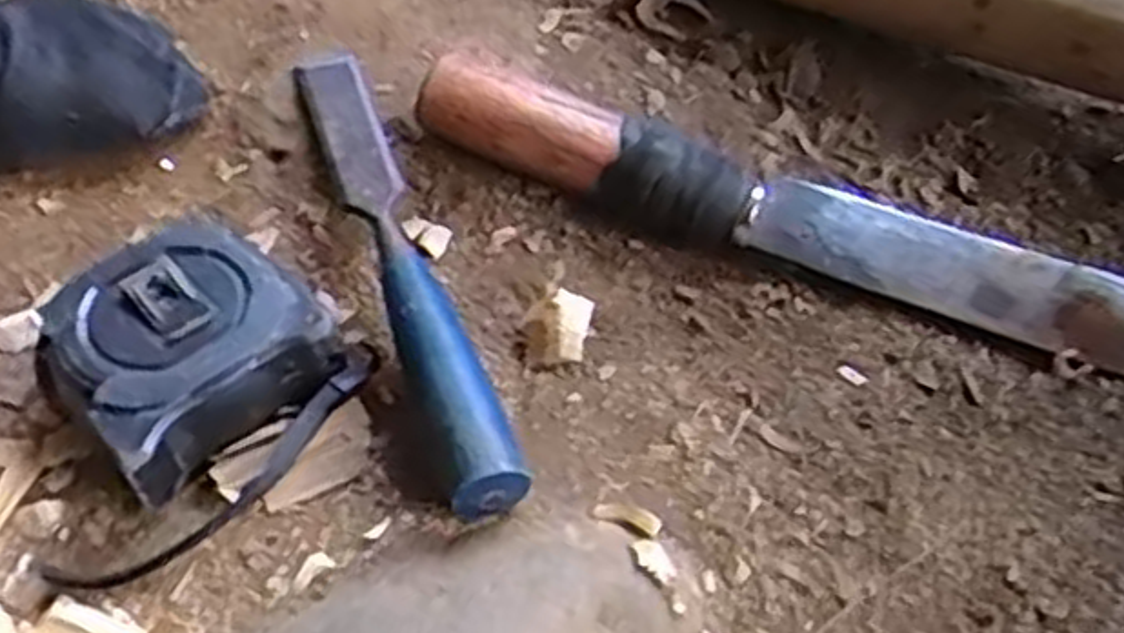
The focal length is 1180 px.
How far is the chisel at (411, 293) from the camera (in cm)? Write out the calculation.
Edge pixels: (310, 64), (499, 514)
Real span ≈ 18.0 cm
Span in pixels = √((499 - 310)² + (514 - 64)²) = 488 px
Depth = focal length · real span / span in pixels = 1180 · 18.0 / 488 = 43.5 cm
